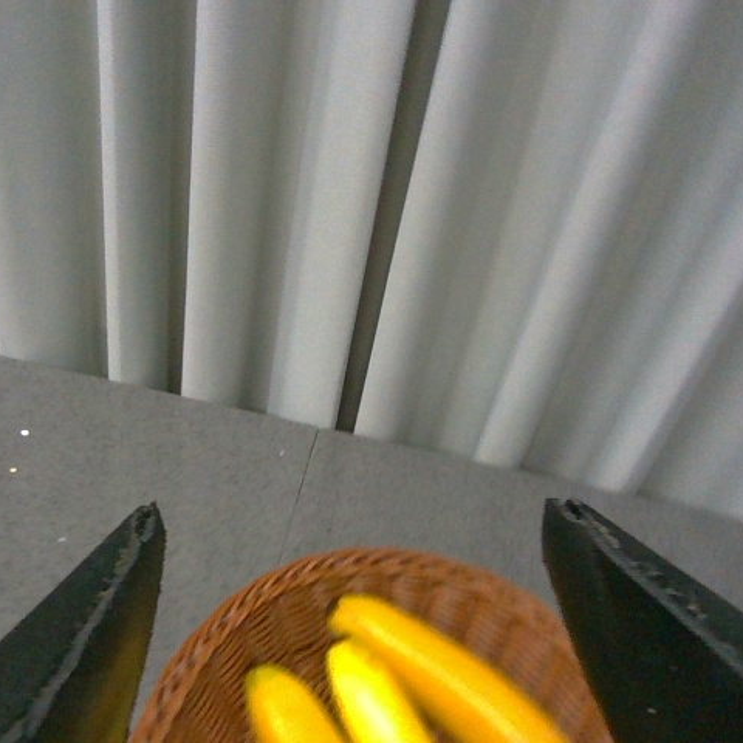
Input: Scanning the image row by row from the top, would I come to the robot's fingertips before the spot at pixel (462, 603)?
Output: yes
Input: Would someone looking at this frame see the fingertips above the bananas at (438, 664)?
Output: yes
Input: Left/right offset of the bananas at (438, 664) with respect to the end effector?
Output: right 7.7 cm
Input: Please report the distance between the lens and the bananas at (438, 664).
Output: 33.3 cm
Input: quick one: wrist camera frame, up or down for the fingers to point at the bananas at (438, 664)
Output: down
